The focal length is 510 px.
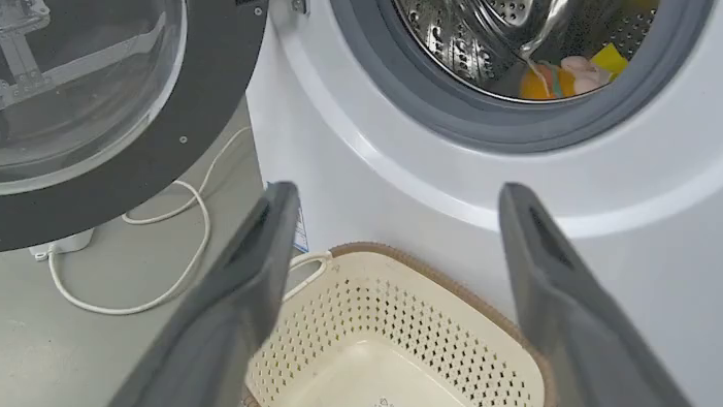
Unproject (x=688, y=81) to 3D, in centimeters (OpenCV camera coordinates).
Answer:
(23.0, -8.6, 33.8)

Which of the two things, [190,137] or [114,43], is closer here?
[114,43]

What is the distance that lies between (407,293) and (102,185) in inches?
14.09

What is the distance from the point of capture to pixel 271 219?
0.100 metres

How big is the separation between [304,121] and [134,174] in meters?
0.199

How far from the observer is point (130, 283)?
80.8 centimetres

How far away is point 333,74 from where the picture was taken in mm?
564

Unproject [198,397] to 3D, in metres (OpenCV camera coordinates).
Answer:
(-0.022, 0.026, 0.070)

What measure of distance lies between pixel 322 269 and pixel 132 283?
36.9cm

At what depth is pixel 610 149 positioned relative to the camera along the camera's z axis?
401mm

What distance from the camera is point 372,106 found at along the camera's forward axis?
1.813 feet

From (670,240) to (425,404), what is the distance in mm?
357

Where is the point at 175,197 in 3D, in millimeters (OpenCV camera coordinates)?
(-350, -12, 968)

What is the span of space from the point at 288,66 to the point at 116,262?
0.482 m

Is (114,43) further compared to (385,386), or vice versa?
(385,386)

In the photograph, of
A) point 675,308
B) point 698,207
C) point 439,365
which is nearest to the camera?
point 698,207

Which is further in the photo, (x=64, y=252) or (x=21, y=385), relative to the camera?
(x=64, y=252)

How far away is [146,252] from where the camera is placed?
33.78 inches

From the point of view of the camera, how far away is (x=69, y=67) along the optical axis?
37.5 centimetres

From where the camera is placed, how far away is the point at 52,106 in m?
0.385

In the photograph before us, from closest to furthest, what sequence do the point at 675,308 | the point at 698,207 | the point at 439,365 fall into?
the point at 698,207 → the point at 675,308 → the point at 439,365

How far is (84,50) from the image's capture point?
0.374 m

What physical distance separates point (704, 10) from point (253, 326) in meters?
0.362
